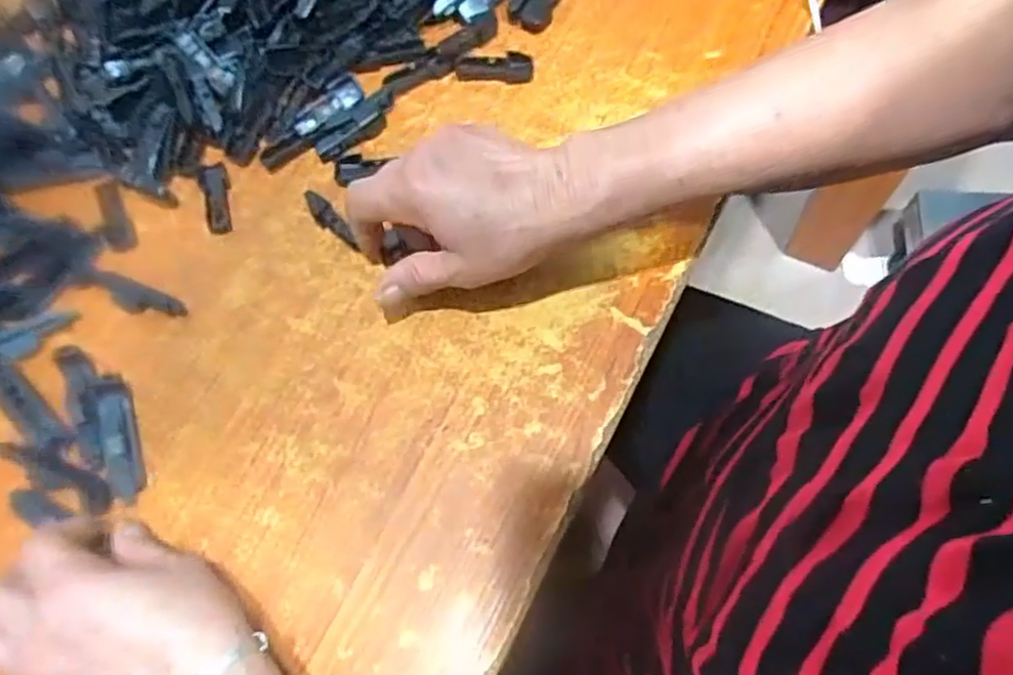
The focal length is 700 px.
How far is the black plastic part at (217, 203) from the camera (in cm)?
45.0
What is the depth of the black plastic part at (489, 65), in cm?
46.2
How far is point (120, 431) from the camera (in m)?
0.39
